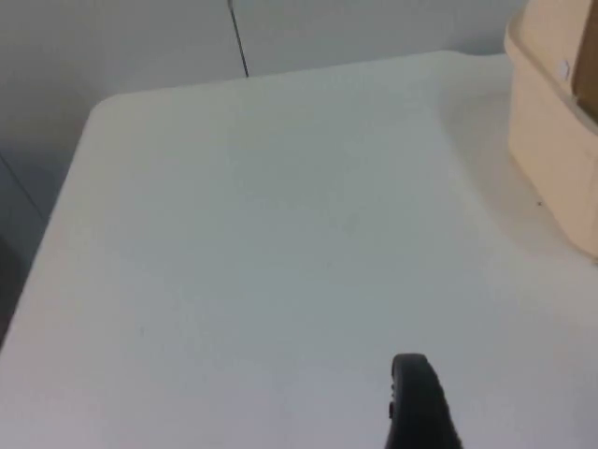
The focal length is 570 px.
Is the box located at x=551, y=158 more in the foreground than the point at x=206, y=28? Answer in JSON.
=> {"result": true}
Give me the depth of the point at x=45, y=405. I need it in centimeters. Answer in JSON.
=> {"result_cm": 45.8}
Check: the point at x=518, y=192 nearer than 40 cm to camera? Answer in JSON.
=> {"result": false}
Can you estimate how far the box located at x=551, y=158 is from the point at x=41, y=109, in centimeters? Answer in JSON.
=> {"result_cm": 67.0}
